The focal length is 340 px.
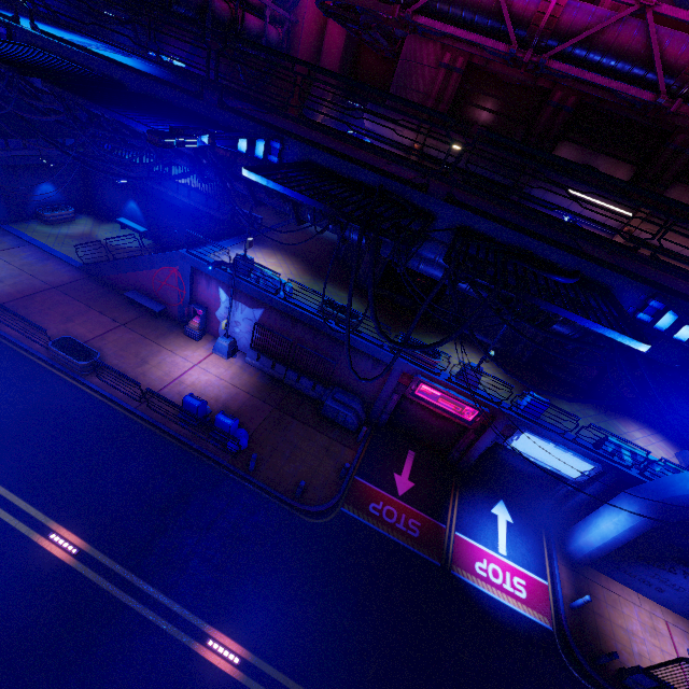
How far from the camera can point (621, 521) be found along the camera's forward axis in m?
14.2

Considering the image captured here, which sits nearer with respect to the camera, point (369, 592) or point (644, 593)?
point (369, 592)

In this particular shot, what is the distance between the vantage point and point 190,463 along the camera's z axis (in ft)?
47.7

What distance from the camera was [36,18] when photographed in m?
11.5

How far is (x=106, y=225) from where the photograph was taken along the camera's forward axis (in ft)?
88.6

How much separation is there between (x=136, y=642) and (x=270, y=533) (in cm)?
481

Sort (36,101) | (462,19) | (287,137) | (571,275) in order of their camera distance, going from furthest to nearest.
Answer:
(462,19) → (36,101) → (287,137) → (571,275)

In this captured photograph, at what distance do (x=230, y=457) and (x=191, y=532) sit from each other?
10.6 ft

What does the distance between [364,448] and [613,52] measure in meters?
18.1

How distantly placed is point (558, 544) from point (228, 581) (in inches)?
595

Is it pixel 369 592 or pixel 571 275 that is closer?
pixel 571 275

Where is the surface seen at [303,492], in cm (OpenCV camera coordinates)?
(-178, 637, 1482)

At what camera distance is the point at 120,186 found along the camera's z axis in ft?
84.9

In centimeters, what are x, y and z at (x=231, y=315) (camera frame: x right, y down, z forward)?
(-636, -161, 1947)

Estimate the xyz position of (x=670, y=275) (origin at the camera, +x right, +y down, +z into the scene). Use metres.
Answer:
(8.28, -1.77, 8.76)

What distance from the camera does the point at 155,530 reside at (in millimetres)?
12297

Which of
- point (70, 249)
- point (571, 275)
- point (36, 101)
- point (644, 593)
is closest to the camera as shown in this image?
point (571, 275)

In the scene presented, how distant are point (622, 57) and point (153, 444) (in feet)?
73.2

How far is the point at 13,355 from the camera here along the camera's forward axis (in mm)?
16047

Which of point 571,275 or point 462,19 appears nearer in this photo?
point 571,275

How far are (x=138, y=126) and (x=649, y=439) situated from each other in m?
24.7

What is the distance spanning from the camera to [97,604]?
10359mm

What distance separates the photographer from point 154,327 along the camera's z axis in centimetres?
1992
